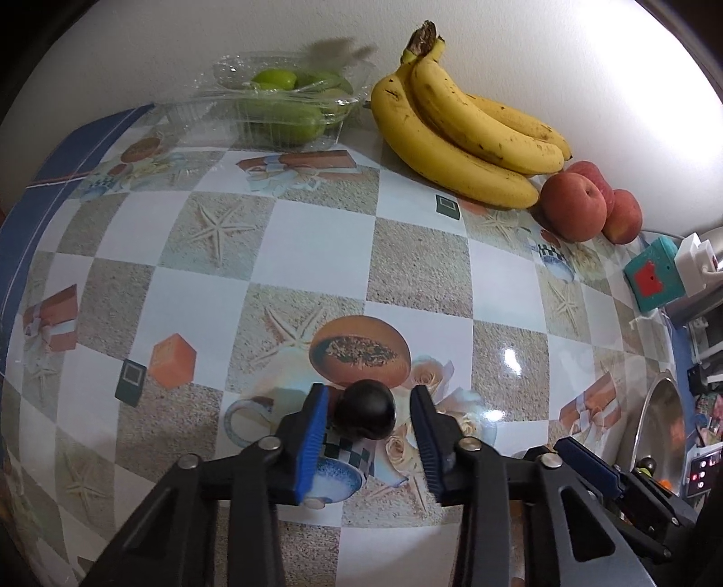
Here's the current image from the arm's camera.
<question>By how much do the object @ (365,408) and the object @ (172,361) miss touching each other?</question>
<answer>roughly 75 mm</answer>
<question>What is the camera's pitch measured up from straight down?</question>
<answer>roughly 27°</answer>
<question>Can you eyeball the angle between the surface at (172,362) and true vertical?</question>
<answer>roughly 89°</answer>
